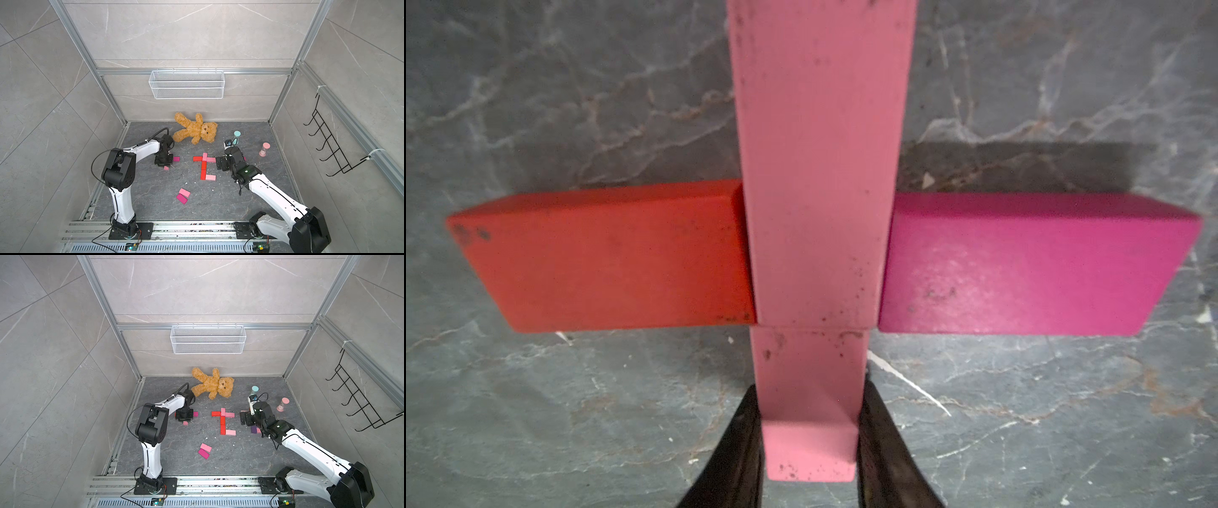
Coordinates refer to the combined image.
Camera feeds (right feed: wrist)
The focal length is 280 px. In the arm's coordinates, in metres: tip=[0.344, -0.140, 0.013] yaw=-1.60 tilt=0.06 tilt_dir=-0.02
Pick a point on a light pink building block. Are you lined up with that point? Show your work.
Light pink building block: at (810, 452)
Where the gripper would land: (811, 403)
Offset right in the picture ≈ 0.000 m
Offset up in the picture ≈ -0.002 m
Picture right, in the arm's axes = (cos(yaw), sin(yaw)) = (cos(-1.60), sin(-1.60)) = (-0.029, -1.000)
Picture up, in the arm's axes = (-sin(yaw), cos(yaw)) = (1.000, -0.029)
Move = offset right × picture right + offset up × picture up = 0.000 × (-0.029, -1.000) + (-0.002) × (1.000, -0.029) = (-0.002, 0.000) m
Target = tip + move = (0.344, -0.140) + (-0.002, 0.000) = (0.342, -0.140) m
Distance to move = √((-0.002)² + 0.000²) = 0.002 m
Lined up (within 0.02 m)? 0.002 < 0.02, so yes
